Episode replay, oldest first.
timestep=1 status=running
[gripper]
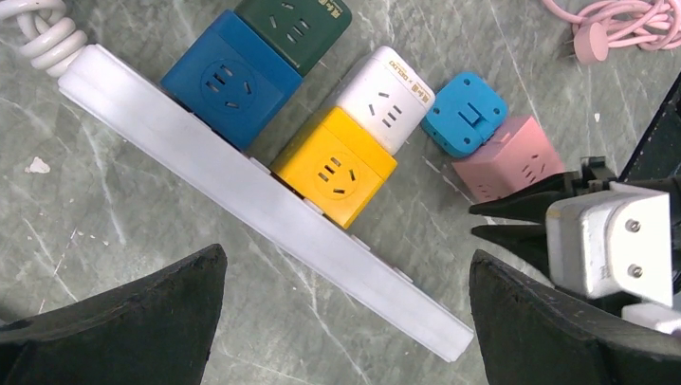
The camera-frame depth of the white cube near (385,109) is 0.28 m.
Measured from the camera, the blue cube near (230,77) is 0.24 m away.
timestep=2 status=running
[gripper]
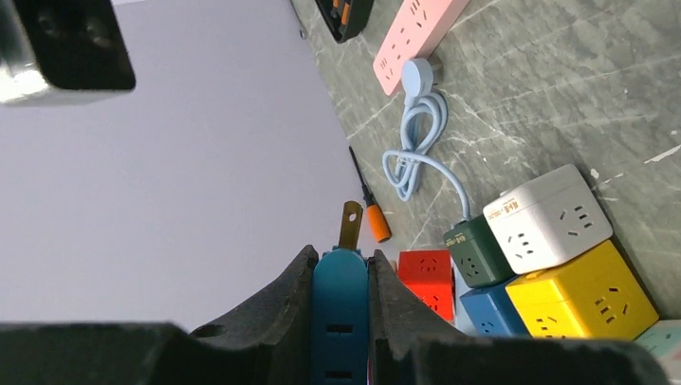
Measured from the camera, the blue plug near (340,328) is 0.11 m away.
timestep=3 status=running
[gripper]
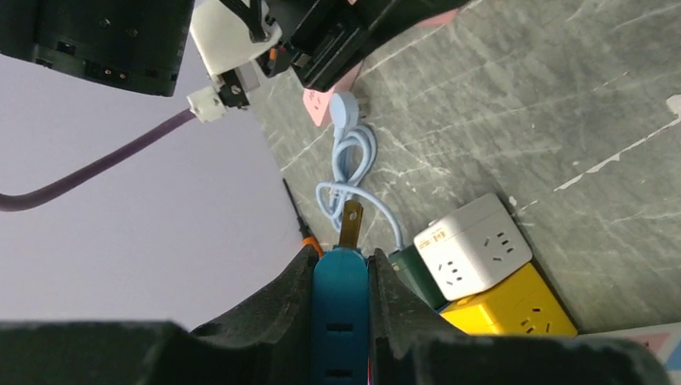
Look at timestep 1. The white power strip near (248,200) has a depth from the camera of 0.24 m.
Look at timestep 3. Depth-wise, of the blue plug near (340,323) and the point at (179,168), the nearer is the blue plug near (340,323).
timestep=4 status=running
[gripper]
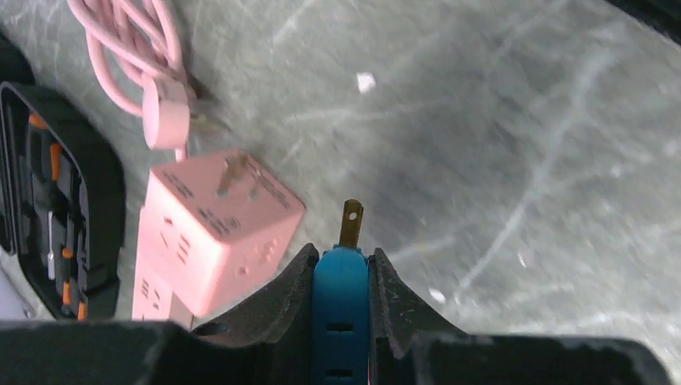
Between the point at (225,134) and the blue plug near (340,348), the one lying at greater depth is the point at (225,134).
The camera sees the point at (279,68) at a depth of 0.22 m.
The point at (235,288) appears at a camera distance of 0.22 m.
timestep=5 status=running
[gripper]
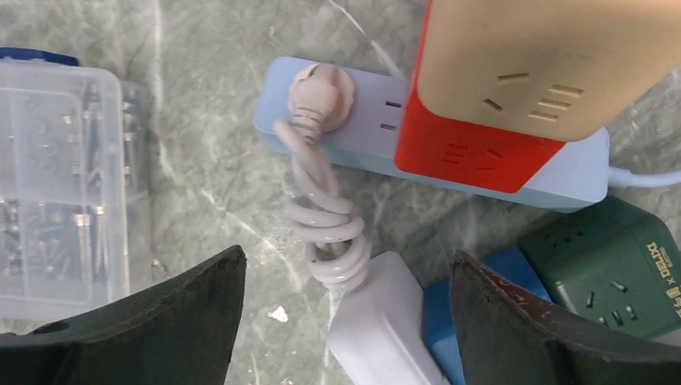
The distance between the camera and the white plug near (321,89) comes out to 0.18 m.
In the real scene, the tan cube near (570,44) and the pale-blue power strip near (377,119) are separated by 0.12 m, point to point.
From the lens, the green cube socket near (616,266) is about 0.17 m away.
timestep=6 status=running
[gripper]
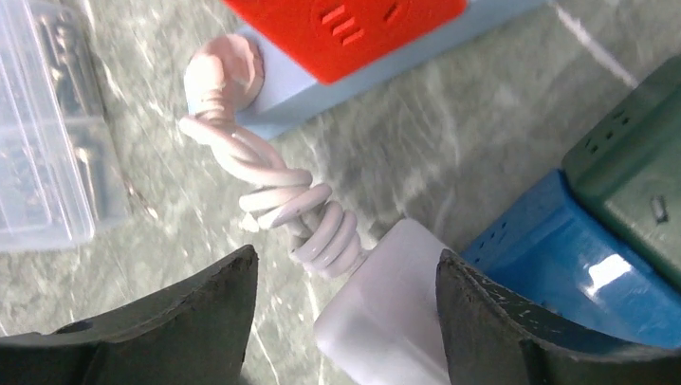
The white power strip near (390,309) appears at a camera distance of 0.14 m.
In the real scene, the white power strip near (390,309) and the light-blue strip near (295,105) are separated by 0.10 m, point to point.
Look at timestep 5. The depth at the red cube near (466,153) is 0.15 m.
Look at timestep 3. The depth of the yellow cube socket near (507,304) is 0.26 m.
